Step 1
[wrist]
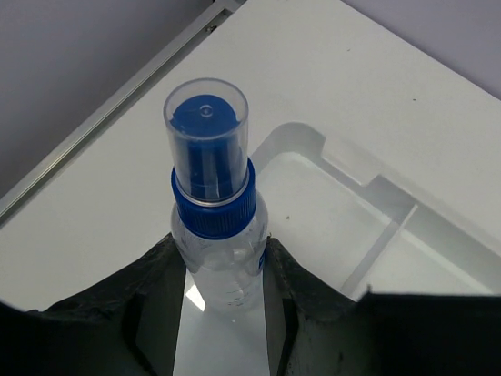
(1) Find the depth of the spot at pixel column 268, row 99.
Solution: 23.3 cm.
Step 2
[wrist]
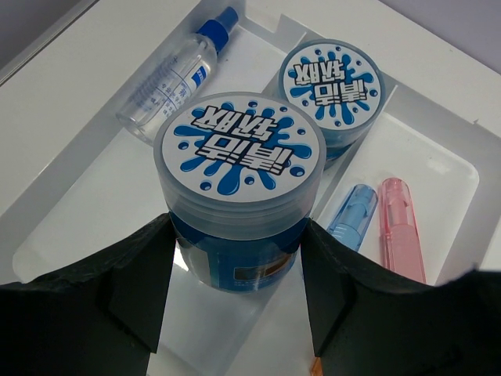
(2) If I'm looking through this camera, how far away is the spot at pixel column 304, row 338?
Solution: 20.2 cm.
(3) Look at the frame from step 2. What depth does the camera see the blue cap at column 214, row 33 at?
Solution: 23.6 cm.
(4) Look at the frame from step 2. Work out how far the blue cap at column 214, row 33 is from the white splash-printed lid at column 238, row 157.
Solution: 17.0 cm.
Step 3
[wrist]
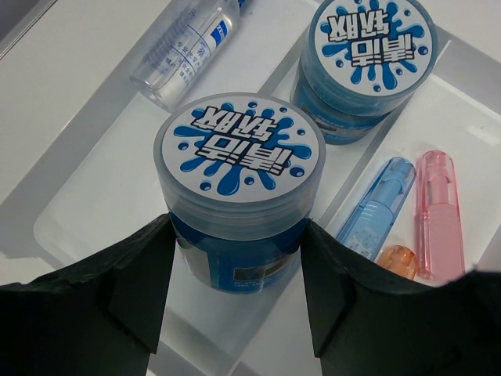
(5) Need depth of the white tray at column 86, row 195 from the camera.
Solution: 20.7 cm.
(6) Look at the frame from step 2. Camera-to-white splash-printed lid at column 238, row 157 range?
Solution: 10.9 cm.
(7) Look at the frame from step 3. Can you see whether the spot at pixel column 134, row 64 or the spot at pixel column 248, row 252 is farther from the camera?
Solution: The spot at pixel column 134, row 64.
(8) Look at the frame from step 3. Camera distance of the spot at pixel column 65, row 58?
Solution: 22.5 cm.
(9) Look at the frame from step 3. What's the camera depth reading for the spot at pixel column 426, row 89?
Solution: 21.9 cm.
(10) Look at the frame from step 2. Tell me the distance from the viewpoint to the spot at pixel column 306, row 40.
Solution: 24.0 cm.
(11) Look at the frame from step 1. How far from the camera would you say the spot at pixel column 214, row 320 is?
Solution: 18.6 cm.
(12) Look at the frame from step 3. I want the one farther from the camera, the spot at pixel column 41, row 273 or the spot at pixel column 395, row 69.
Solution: The spot at pixel column 41, row 273.
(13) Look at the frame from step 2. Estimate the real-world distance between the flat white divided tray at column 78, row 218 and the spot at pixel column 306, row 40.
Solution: 21.6 cm.
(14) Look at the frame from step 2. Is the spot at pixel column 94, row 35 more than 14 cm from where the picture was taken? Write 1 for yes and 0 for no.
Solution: 1
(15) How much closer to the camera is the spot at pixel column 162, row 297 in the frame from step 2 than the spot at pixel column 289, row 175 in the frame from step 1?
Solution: 8.8 cm.
